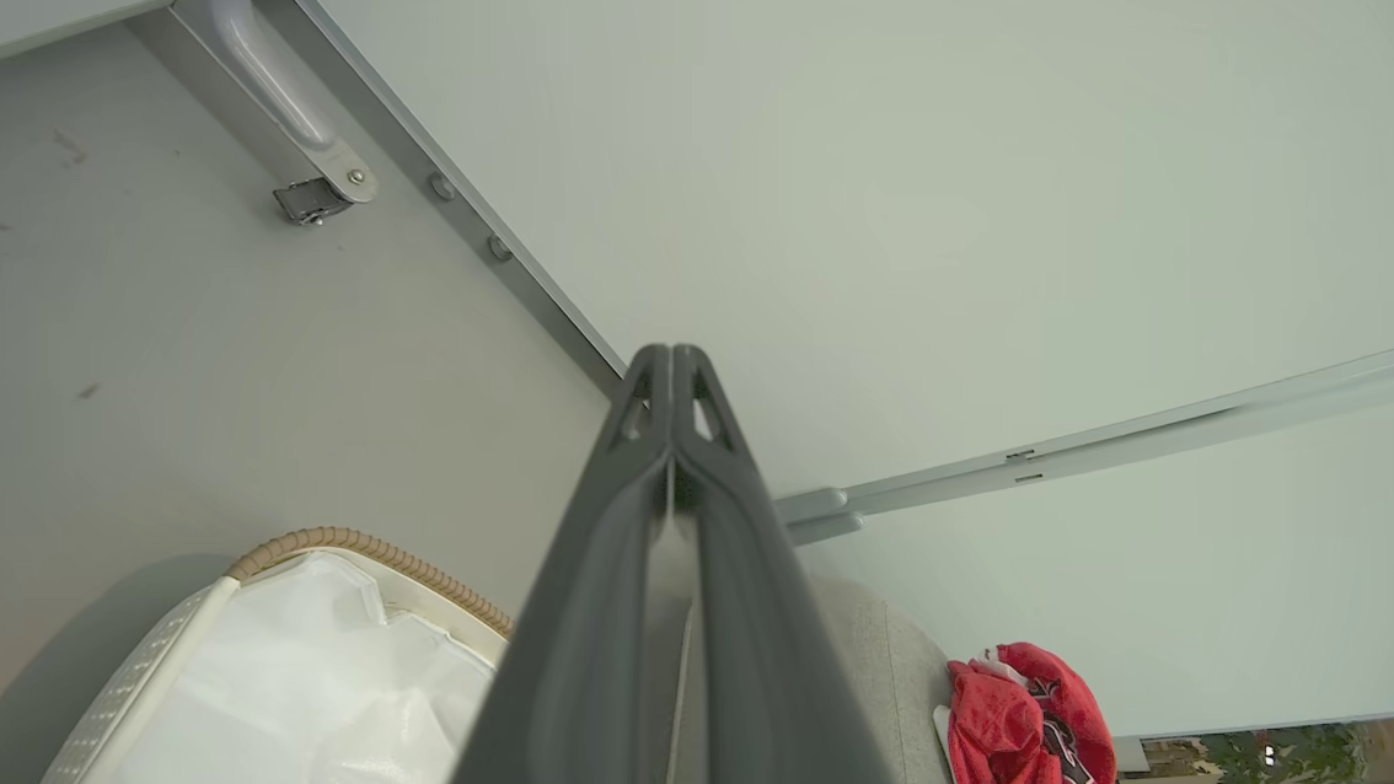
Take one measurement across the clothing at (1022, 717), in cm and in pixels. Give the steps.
Real size ≈ 13.9 cm
Edge pixels: (948, 717), (1103, 717)
Size in pixels = 1103 − 948 = 155 px
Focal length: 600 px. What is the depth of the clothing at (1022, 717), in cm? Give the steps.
Depth = focal length × real size / size in pixels = 600 × 13.9 / 155 = 53.8 cm
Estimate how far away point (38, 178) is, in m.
0.40
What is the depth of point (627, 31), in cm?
53.7
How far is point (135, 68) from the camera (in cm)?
48.0
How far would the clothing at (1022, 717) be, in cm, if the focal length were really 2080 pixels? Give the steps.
Depth = focal length × real size / size in pixels = 2080 × 13.9 / 155 = 186.5 cm
